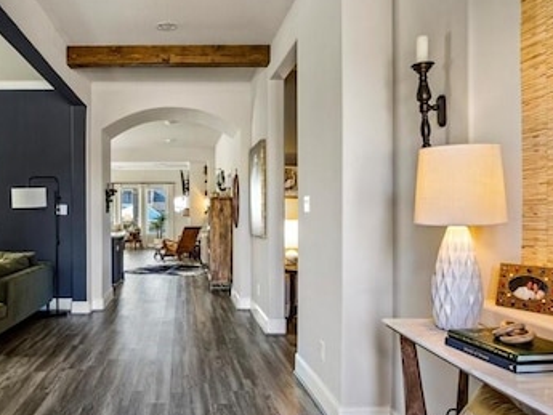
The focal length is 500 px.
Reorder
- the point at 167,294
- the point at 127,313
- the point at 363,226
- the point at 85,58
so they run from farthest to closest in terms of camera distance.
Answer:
the point at 167,294, the point at 127,313, the point at 85,58, the point at 363,226

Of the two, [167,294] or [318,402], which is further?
[167,294]

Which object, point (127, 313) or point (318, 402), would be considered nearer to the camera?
point (318, 402)

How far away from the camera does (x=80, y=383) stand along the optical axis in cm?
321

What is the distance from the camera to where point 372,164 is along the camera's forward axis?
2.76 metres

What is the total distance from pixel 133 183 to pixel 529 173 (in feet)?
48.5

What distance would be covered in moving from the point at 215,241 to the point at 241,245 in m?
1.62

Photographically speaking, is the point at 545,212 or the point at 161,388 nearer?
the point at 545,212

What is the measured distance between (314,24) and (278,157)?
1654mm

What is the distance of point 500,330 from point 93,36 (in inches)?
164

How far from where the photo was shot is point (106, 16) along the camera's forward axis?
400cm

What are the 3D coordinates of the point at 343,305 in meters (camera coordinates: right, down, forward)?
(0.34, 0.52, 2.73)

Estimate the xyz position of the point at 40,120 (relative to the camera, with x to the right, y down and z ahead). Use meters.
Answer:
(-2.80, -1.03, 5.59)

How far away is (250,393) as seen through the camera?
3.21m

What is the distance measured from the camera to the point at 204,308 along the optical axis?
6.02m

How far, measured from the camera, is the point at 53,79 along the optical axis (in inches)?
171

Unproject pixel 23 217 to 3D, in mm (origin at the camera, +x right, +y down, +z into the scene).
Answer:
(-3025, 113, 5577)

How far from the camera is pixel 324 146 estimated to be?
10.2 feet

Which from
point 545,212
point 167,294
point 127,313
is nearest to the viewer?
point 545,212

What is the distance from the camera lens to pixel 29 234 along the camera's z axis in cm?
556

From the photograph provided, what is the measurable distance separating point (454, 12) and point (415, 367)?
1420mm

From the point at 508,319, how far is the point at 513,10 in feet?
3.60

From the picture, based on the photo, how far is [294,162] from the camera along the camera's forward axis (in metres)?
7.97
